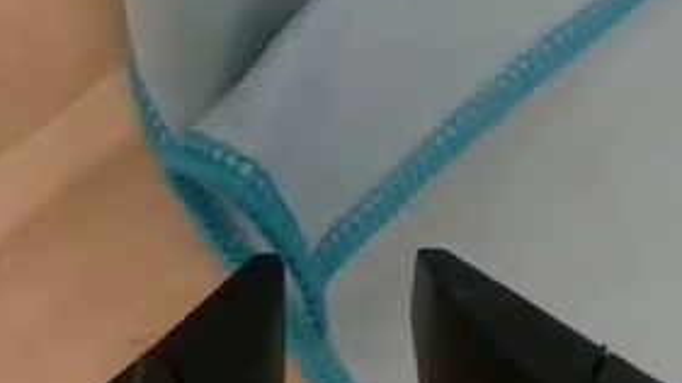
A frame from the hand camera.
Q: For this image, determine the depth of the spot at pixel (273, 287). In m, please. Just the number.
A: 0.089
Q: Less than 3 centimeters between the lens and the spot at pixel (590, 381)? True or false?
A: False
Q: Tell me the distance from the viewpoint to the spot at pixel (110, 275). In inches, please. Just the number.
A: 5.2
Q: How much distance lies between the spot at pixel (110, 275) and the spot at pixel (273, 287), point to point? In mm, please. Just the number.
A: 53
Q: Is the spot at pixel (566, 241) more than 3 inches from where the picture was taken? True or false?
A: True
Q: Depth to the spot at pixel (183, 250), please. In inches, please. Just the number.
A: 5.3
